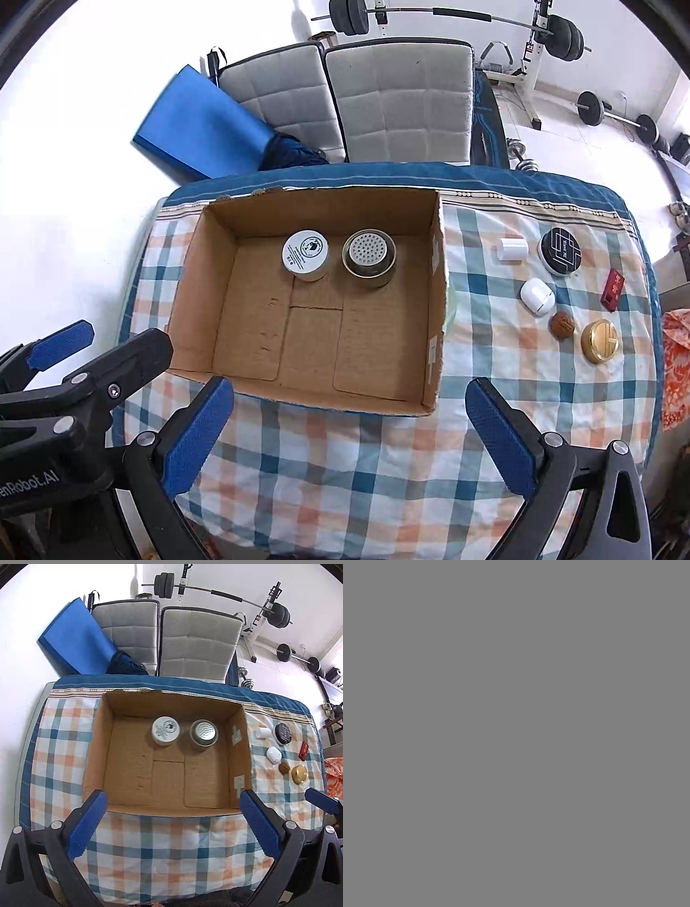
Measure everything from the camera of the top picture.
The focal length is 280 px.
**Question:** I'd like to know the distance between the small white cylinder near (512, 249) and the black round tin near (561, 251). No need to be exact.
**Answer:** 88 millimetres

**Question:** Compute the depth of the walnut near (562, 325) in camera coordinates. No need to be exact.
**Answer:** 309 millimetres

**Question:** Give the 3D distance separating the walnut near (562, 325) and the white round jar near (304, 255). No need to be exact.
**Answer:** 392 millimetres

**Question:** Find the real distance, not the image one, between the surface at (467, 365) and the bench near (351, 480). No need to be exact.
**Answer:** 226 millimetres

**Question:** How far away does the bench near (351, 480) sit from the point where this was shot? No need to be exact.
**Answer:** 310 millimetres

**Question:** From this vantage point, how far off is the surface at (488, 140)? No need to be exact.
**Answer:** 1192 millimetres

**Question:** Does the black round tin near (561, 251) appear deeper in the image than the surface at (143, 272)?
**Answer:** no

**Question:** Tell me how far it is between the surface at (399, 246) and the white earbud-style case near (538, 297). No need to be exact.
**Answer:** 222 millimetres

